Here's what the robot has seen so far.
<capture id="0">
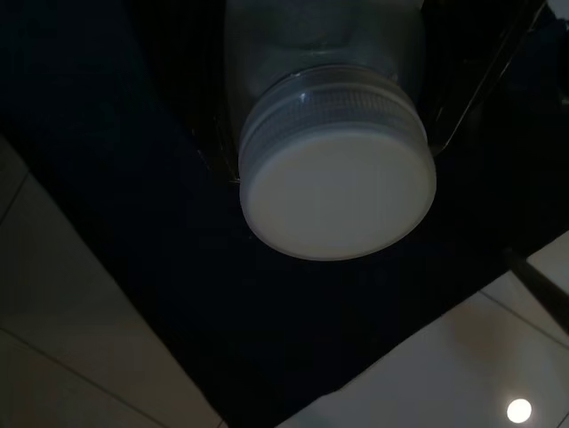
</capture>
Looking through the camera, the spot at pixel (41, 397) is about 0.810 m away.
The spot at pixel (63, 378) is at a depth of 0.803 m.
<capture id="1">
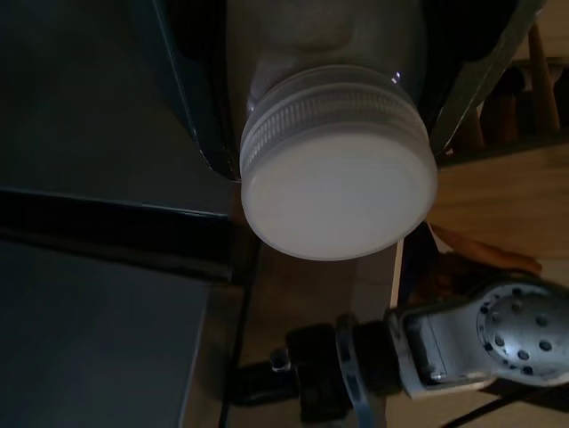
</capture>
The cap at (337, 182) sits 0.064 m from the camera.
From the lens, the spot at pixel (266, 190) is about 0.066 m away.
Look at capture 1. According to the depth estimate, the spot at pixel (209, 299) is 0.246 m from the camera.
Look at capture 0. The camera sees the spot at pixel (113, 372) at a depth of 0.781 m.
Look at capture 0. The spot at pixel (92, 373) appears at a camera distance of 0.791 m.
